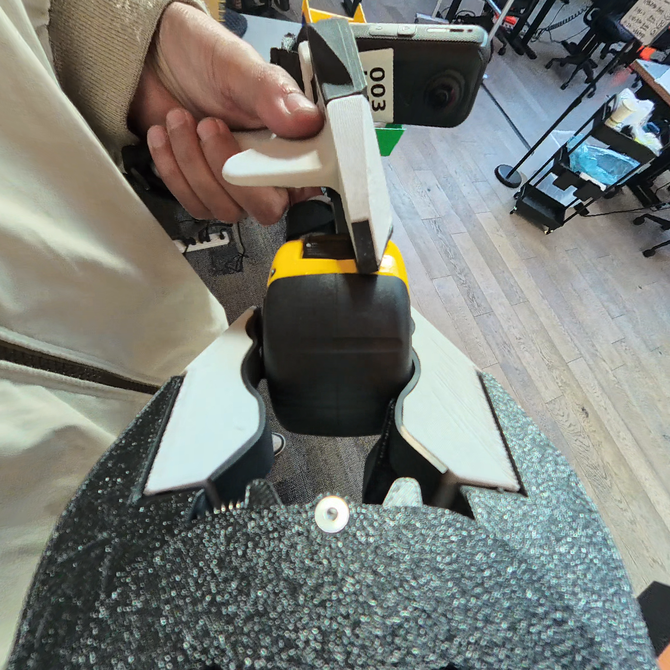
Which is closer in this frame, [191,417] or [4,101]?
[191,417]

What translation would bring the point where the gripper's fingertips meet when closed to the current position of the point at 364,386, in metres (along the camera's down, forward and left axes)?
(0.031, -0.066, -0.010)

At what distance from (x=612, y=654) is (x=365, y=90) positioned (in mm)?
152

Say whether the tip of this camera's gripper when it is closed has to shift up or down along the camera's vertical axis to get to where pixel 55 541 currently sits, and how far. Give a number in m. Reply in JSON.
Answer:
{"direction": "down", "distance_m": 0.053}

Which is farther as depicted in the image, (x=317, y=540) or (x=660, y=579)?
(x=660, y=579)

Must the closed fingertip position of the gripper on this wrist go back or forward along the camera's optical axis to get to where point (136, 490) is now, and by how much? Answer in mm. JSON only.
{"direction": "back", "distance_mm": 93}

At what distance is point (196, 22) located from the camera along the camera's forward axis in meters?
0.140

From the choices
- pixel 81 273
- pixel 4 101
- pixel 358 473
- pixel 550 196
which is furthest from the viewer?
pixel 550 196

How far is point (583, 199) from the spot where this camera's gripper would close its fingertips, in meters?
2.563

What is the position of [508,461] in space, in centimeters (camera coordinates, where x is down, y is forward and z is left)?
(2.9, 6.4, -4.0)

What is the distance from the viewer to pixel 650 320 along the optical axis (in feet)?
7.012

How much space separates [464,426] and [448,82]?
199mm

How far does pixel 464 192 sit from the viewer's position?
85.28 inches

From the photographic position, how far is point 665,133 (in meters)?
1.644

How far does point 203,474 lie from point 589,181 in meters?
2.629

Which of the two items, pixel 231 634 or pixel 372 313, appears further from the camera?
pixel 372 313

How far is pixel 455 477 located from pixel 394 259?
0.067 metres

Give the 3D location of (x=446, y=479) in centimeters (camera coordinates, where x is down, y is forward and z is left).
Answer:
(3.2, 6.2, -2.5)

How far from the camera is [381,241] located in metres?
0.093

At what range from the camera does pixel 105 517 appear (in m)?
0.055

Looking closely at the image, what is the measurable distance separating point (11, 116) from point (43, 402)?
135mm

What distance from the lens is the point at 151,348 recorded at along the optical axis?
22.4 cm

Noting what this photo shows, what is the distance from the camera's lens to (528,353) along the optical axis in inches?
67.72

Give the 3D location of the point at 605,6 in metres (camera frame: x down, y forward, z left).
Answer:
(-3.383, 2.898, -2.793)

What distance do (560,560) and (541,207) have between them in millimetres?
2884

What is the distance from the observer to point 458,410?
0.077m

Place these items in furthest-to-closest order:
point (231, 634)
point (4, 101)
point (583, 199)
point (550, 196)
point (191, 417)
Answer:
point (550, 196)
point (583, 199)
point (4, 101)
point (191, 417)
point (231, 634)
